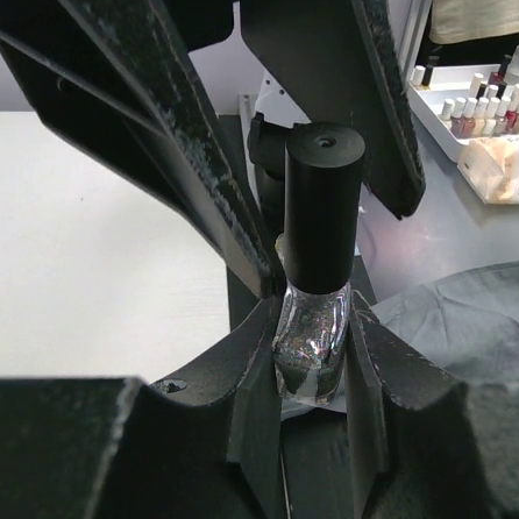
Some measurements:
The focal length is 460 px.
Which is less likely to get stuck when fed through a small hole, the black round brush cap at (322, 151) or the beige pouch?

the black round brush cap

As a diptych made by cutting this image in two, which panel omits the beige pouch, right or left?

left

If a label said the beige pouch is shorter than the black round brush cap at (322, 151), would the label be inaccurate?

yes

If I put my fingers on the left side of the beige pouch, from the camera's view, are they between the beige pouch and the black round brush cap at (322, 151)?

yes

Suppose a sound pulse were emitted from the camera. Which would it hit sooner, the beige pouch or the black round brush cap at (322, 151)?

the black round brush cap

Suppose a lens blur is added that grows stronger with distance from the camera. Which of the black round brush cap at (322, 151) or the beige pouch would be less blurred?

the black round brush cap

